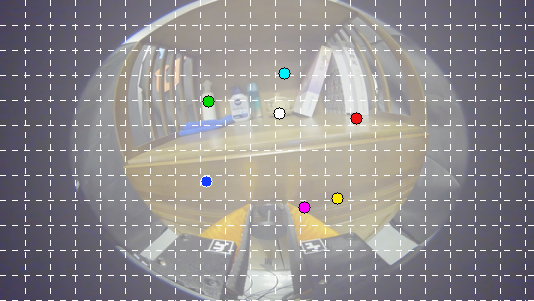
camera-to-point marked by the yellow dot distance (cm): 13
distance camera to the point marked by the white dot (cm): 37
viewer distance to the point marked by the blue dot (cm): 13
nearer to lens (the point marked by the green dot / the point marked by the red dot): point marked by the red dot
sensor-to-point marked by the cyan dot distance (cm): 39
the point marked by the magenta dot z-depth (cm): 14
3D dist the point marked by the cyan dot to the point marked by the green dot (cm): 29
